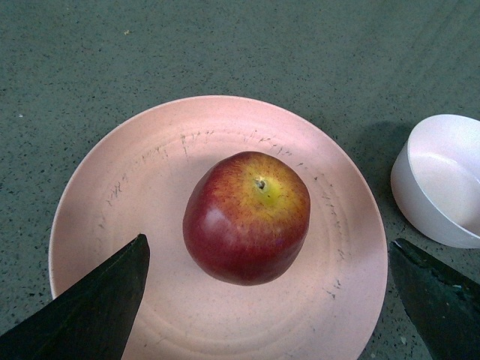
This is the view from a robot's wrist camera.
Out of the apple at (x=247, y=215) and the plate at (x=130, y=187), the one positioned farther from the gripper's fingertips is the plate.
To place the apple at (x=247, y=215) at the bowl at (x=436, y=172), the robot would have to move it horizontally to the right in the image.
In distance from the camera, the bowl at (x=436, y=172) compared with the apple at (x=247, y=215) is farther.
